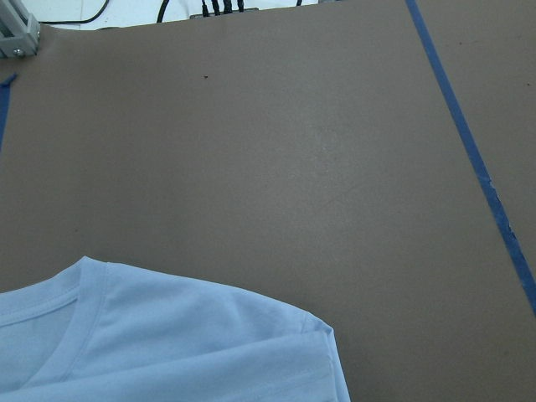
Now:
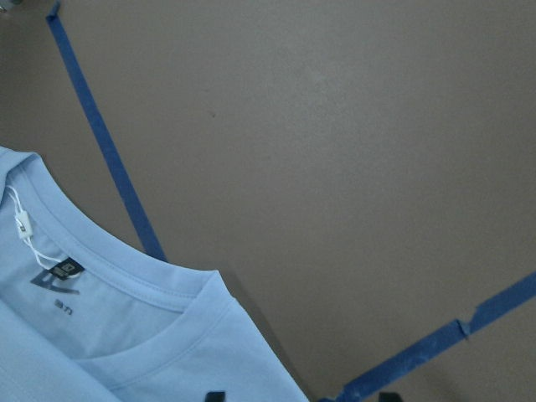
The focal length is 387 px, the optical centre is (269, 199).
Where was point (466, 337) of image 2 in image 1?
out of view
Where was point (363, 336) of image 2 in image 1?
out of view
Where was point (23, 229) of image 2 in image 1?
out of view
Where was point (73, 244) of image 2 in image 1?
out of view
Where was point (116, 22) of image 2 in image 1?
[53, 111]
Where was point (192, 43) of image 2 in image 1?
[97, 157]
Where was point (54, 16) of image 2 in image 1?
[7, 85]
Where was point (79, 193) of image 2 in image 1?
out of view
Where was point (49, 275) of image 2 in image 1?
out of view
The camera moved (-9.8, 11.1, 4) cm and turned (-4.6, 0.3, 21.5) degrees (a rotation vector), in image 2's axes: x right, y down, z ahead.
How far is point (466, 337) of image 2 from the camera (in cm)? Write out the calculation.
Match in image 1: out of view, so can't triangulate
Estimated depth: about 19.6 cm
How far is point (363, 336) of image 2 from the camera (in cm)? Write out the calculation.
Match in image 1: out of view, so can't triangulate
Estimated depth: about 20.4 cm
